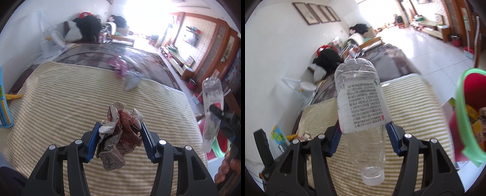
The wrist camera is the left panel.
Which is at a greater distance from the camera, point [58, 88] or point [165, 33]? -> point [165, 33]
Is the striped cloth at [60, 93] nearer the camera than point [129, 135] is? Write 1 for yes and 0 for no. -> 0
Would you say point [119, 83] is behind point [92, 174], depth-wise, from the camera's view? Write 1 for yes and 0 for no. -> 1
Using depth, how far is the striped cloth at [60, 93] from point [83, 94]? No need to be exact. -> around 8 centimetres
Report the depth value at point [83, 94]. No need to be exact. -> around 26 centimetres
